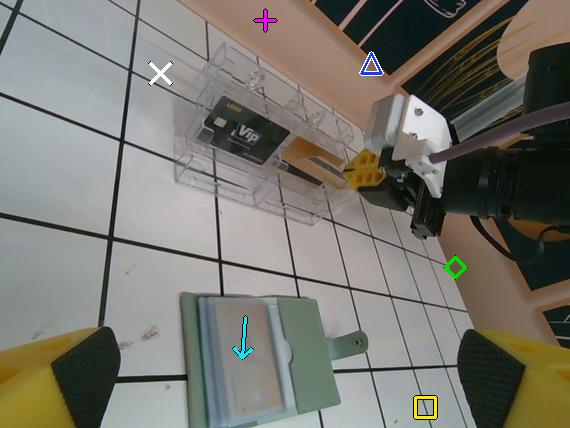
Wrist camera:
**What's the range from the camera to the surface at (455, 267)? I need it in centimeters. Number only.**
78.8

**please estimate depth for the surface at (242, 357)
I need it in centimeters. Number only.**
28.4

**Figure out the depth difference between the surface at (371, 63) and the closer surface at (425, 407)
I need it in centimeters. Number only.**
24.6

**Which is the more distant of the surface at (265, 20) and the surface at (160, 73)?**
surface at (265, 20)

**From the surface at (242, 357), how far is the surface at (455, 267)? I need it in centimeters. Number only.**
65.4

